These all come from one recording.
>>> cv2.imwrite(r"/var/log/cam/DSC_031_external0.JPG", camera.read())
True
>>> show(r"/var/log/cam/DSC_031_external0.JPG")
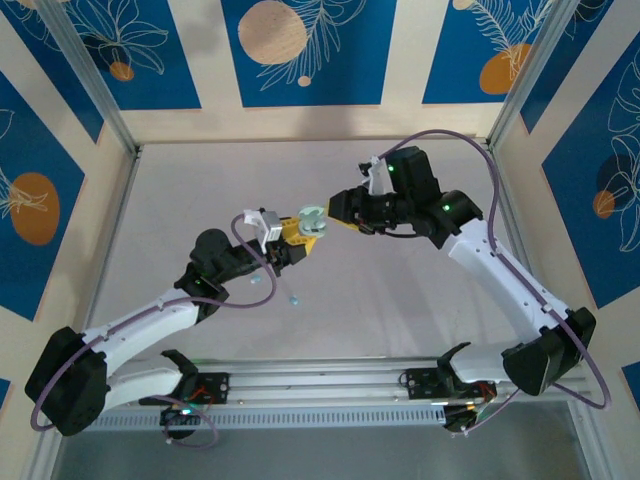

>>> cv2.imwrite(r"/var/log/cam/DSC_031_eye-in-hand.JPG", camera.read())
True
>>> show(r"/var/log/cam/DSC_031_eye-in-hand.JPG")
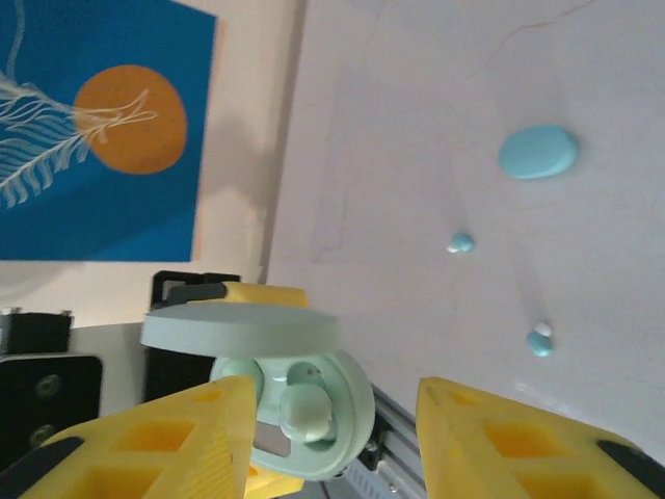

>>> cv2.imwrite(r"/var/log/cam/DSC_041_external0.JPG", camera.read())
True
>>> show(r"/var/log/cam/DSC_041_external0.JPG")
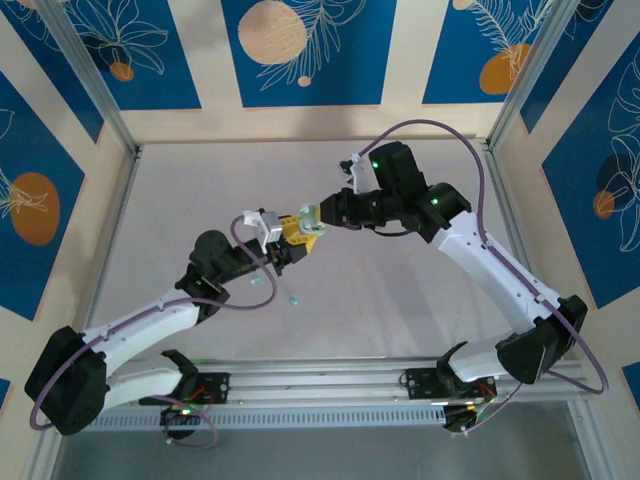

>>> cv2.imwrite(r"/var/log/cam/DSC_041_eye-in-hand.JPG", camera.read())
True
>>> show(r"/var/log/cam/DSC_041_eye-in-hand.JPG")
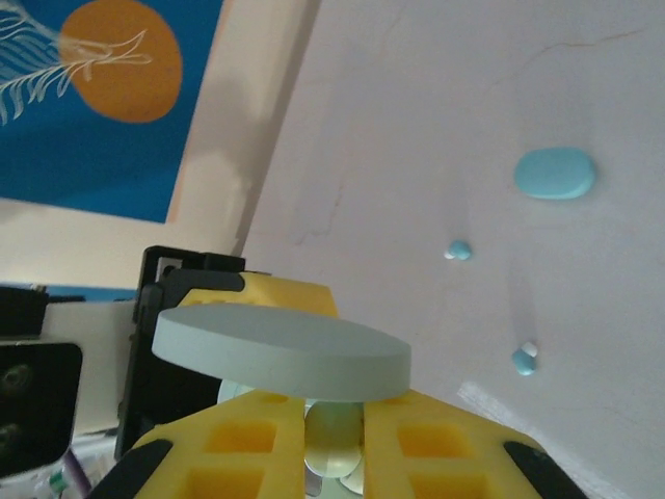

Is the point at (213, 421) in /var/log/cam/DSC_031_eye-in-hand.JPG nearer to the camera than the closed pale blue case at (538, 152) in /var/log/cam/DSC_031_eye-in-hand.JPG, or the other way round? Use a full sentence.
Looking at the closed pale blue case at (538, 152) in /var/log/cam/DSC_031_eye-in-hand.JPG and the point at (213, 421) in /var/log/cam/DSC_031_eye-in-hand.JPG, what sits nearer the lens is the point at (213, 421) in /var/log/cam/DSC_031_eye-in-hand.JPG.

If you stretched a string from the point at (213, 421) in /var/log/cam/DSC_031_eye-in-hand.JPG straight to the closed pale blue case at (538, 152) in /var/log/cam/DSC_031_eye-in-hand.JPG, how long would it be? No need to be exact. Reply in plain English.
Straight-line distance, the point at (213, 421) in /var/log/cam/DSC_031_eye-in-hand.JPG to the closed pale blue case at (538, 152) in /var/log/cam/DSC_031_eye-in-hand.JPG: 13 inches.

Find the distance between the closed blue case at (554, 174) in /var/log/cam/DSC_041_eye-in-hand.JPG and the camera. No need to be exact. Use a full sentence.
The camera sees the closed blue case at (554, 174) in /var/log/cam/DSC_041_eye-in-hand.JPG at a depth of 13 inches.

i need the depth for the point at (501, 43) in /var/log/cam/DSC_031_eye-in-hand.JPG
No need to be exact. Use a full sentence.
Relative to the camera, the point at (501, 43) in /var/log/cam/DSC_031_eye-in-hand.JPG sits at a depth of 15 inches.

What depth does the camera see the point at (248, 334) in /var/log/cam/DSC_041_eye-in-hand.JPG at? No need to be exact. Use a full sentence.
The distance between the lens and the point at (248, 334) in /var/log/cam/DSC_041_eye-in-hand.JPG is 3 inches.

